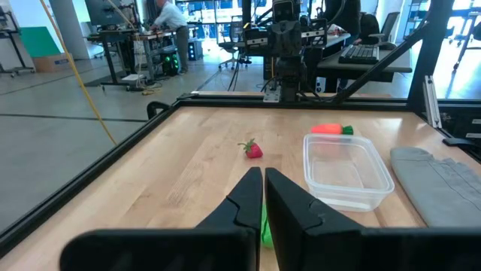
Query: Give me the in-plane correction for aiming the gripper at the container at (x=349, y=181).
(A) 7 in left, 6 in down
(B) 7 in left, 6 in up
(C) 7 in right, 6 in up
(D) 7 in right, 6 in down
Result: (D)
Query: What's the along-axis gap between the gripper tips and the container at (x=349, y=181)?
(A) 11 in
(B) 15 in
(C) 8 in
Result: (A)
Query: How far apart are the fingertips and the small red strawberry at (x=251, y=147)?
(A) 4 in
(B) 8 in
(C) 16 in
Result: (C)
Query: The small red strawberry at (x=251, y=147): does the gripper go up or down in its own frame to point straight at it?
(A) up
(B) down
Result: (B)
